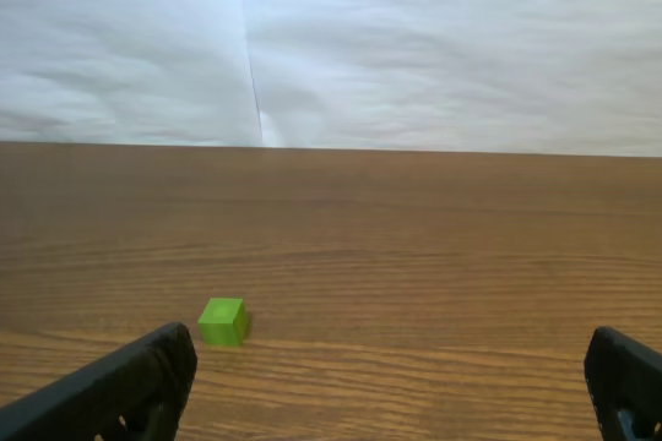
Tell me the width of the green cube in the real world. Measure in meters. 0.036 meters
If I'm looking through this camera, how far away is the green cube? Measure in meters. 0.297 meters
